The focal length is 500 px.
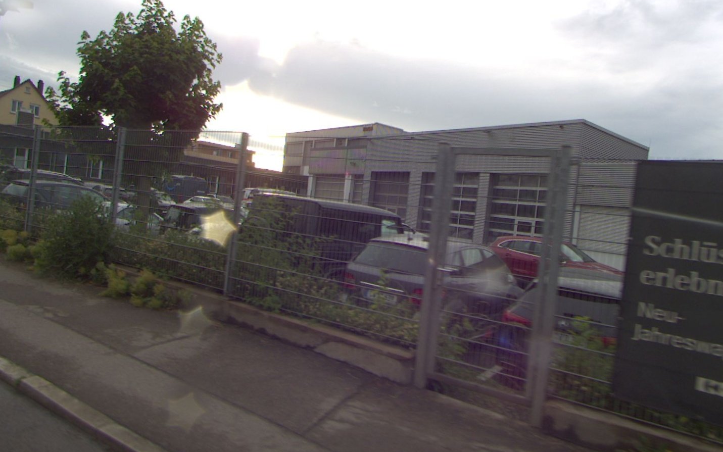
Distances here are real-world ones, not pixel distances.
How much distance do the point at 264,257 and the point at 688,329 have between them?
4041 mm

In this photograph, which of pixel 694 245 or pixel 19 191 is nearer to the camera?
pixel 694 245

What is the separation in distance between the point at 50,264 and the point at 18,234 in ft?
7.81

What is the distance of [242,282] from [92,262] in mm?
2669

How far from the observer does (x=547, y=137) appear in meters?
22.8

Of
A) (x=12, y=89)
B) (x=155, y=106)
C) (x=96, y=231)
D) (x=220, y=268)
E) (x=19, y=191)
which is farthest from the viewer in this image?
(x=12, y=89)

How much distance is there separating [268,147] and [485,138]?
71.3 ft

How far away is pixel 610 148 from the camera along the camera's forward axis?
2329cm

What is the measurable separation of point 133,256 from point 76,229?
810mm

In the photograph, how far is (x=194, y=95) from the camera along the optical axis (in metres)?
10.7

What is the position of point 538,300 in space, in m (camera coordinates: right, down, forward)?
(1.40, 0.57, 3.91)

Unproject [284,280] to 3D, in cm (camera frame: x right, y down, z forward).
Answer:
(-90, 61, 584)

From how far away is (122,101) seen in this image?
397 inches

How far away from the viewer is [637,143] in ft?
81.6

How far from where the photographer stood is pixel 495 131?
25.2m

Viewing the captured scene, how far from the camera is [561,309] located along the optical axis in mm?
3829

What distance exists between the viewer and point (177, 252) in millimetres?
6683

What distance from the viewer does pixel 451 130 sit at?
2751 cm

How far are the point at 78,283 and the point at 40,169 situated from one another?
8.90 feet

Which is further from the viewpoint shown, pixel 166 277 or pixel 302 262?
pixel 166 277

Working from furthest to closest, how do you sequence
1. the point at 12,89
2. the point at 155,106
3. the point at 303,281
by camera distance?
the point at 12,89 → the point at 155,106 → the point at 303,281

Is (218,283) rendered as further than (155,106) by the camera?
No

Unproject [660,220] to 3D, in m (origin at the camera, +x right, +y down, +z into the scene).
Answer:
(2.12, -0.04, 3.49)
